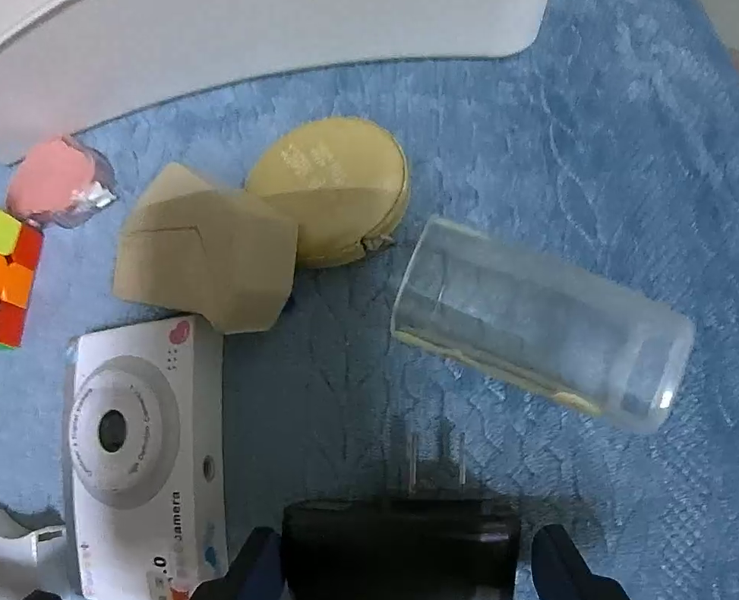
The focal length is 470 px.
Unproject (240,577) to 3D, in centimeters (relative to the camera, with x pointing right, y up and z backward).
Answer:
(-2.8, -5.4, -8.0)

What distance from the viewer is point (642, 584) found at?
9.9 centimetres

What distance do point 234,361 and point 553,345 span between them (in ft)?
0.31

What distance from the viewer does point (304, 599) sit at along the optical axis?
0.10m

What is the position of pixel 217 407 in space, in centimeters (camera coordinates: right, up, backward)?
(-4.6, -3.0, -13.4)

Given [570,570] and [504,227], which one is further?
[504,227]

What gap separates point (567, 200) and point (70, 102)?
21.2cm

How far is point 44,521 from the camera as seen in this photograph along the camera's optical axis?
0.14 meters

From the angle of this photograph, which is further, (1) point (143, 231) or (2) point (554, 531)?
(1) point (143, 231)

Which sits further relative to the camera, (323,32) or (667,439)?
(323,32)

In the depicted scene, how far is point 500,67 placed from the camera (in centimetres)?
16.5

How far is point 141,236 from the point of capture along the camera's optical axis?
13.2cm

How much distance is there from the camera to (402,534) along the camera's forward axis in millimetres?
94

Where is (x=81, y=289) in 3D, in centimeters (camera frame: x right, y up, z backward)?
(-11.5, 1.1, -16.4)

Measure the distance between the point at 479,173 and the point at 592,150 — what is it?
4.3cm

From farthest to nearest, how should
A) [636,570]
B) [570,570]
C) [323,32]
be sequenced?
[323,32], [636,570], [570,570]

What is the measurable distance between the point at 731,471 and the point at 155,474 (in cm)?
17.1

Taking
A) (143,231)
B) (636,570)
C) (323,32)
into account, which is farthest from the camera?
(323,32)

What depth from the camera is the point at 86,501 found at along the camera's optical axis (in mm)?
116

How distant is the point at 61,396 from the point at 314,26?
0.541 feet

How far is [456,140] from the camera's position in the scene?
155mm

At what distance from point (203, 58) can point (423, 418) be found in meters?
0.16

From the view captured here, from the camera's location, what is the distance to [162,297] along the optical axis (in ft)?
0.41
